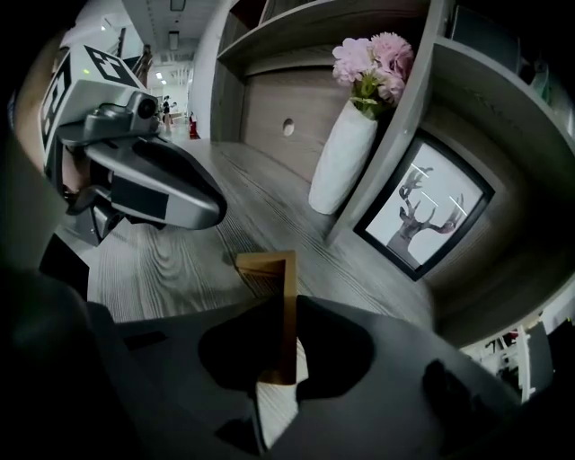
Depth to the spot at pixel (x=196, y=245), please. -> 14.8 centimeters
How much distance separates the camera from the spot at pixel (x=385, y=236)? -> 20.8 centimeters
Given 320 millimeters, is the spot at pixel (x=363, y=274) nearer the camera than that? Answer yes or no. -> yes
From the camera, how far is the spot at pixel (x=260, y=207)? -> 22.7 centimeters
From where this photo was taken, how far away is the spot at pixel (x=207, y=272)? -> 13.0 centimeters
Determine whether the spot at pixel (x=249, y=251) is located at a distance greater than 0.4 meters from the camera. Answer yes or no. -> no
